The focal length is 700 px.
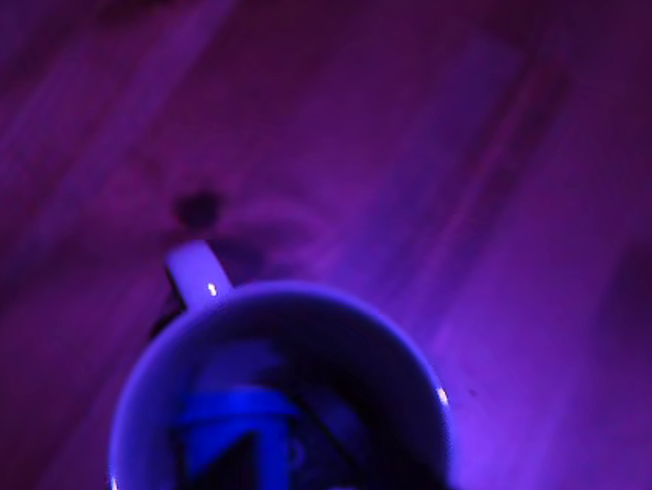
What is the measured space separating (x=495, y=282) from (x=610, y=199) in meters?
0.06

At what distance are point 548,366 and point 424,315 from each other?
1.89 inches

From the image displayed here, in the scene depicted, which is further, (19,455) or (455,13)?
(455,13)

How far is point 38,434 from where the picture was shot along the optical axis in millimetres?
233

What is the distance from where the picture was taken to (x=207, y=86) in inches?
11.42

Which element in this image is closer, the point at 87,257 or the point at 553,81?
the point at 87,257

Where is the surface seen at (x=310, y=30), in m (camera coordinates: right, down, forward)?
(-0.007, -0.090, 0.304)

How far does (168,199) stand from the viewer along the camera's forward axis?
0.27 metres

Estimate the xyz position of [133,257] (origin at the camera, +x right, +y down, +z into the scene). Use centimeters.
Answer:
(-7.2, 0.5, 26.0)

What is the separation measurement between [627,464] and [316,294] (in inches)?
5.59

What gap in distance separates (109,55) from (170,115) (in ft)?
0.12

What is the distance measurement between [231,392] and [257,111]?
0.440ft

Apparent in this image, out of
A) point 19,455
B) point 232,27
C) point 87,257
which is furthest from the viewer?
point 232,27

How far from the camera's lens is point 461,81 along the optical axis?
0.30 meters

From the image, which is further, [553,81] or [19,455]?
[553,81]

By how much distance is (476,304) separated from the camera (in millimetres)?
265

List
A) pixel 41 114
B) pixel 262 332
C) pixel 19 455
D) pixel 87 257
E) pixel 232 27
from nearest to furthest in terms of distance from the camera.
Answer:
1. pixel 262 332
2. pixel 19 455
3. pixel 87 257
4. pixel 41 114
5. pixel 232 27

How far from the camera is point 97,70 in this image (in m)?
0.29

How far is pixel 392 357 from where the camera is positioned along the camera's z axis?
0.592 feet

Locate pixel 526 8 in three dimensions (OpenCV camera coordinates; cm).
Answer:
(8.6, -10.1, 31.7)

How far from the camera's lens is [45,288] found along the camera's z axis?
252 mm

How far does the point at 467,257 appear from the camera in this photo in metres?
0.27

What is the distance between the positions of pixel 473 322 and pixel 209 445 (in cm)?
11.8
